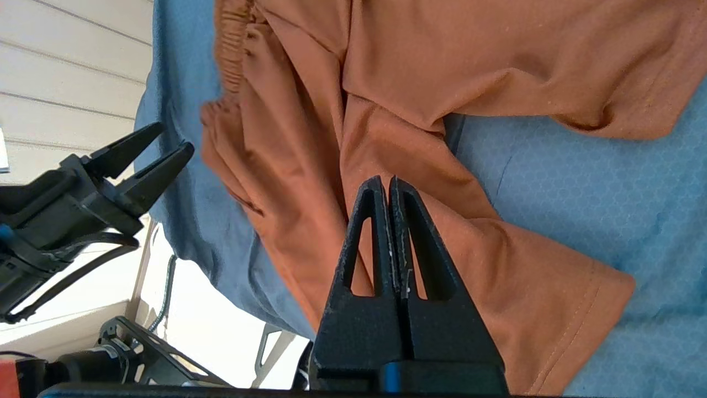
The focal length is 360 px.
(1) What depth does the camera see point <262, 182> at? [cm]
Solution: 35.1 cm.
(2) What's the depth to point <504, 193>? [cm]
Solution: 26.4 cm.
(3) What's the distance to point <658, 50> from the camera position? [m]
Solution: 0.203 m.
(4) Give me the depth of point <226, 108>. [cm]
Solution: 37.5 cm.
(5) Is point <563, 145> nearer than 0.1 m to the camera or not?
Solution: No.
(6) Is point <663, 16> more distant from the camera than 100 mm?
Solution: Yes.
